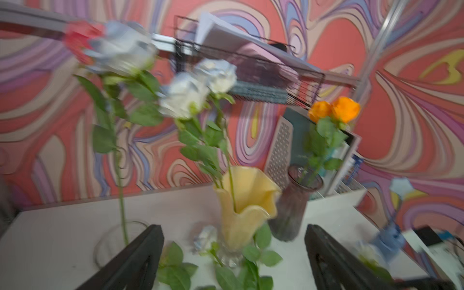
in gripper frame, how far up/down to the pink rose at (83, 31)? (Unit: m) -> The up/down offset of the pink rose at (83, 31) from the tool axis, in the end effector's frame, is 0.116 meters up.
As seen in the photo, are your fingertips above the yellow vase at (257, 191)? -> No.
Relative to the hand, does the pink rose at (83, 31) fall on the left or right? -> Left, judging by the image.
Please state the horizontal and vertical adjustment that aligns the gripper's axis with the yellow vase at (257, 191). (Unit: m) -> It's 0.062 meters to the right and 0.200 meters down in the gripper's frame.
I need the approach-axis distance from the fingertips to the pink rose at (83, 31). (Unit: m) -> Approximately 0.206 meters.
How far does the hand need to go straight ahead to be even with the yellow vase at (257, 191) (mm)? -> Around 250 millimeters to go.
